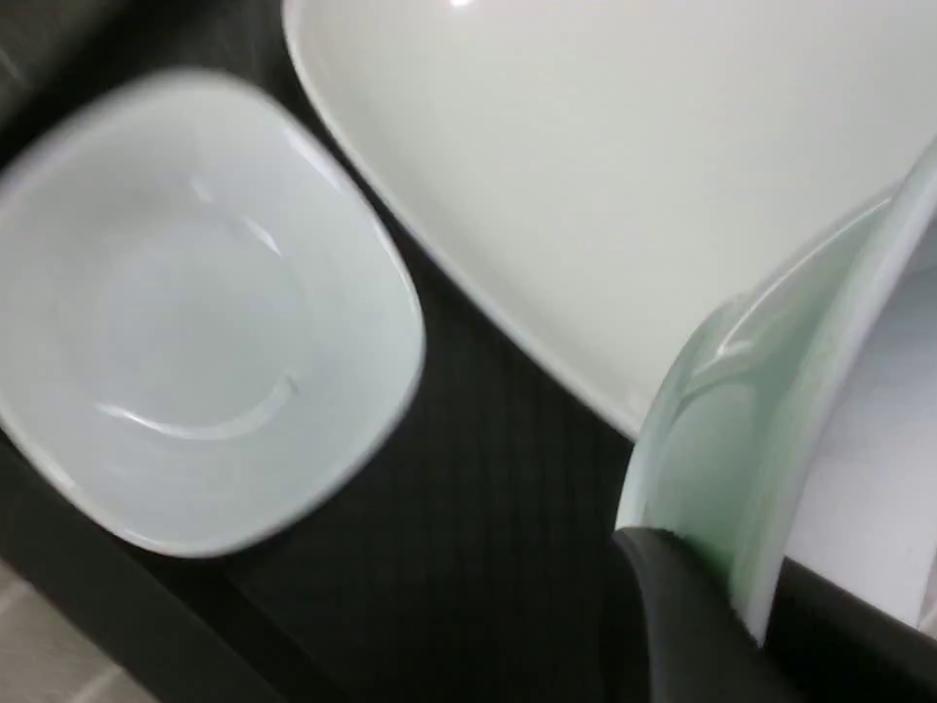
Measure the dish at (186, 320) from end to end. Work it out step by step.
Actual size ≈ 13.3 cm
Edges: (47, 135), (325, 497)
Apparent size = sqrt((325 - 47)^2 + (497 - 135)^2) = 456 px
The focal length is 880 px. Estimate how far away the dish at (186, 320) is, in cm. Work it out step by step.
Distance = focal length * actual size / apparent size = 880 * 13.3 / 456 = 25.7 cm
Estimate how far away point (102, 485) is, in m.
0.254
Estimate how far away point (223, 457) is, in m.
0.273
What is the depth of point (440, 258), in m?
0.287
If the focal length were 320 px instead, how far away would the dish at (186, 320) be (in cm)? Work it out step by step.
Distance = focal length * actual size / apparent size = 320 * 13.3 / 456 = 9.3 cm
